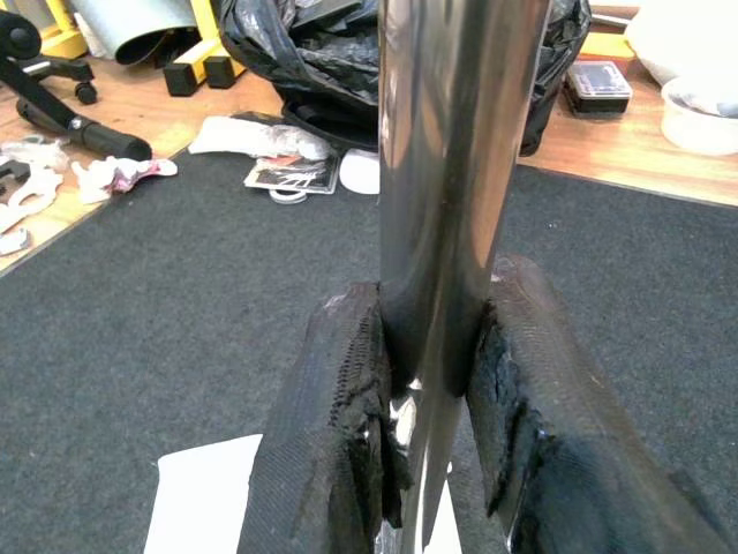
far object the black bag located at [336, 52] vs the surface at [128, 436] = black bag located at [336, 52]
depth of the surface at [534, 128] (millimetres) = 658
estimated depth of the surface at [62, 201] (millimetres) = 702
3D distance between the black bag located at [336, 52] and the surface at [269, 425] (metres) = 0.633
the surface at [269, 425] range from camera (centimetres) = 6.2
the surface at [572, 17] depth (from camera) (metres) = 0.539
